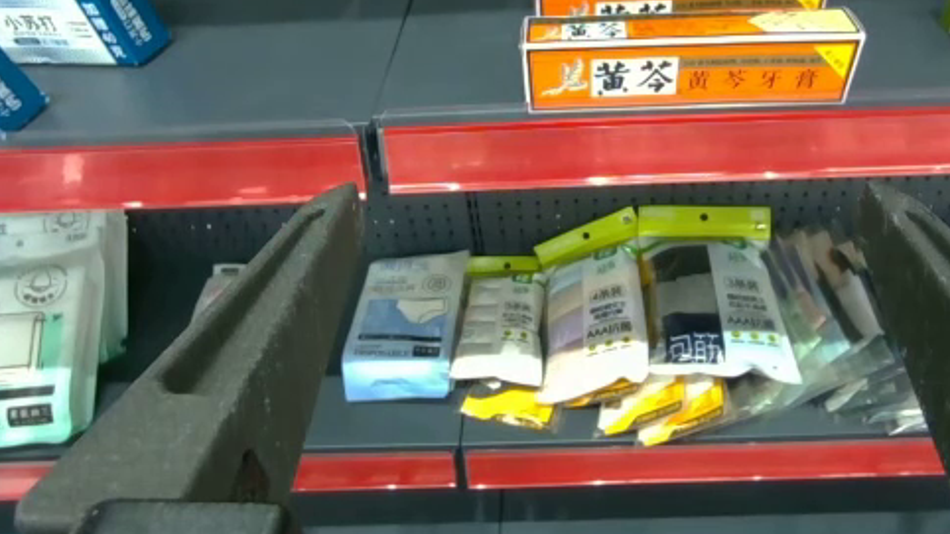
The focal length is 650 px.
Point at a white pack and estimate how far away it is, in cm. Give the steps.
Pixel: (12, 284)
Endpoints: (14, 237), (14, 444)
Size in the image = 444 − 237 = 207 px
True size ≈ 23.5 cm
Distance = focal length × true size / size in the image = 650 × 23.5 / 207 = 73.8 cm
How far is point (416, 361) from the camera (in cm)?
71.3
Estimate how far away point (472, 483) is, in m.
0.700
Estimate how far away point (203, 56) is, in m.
0.453
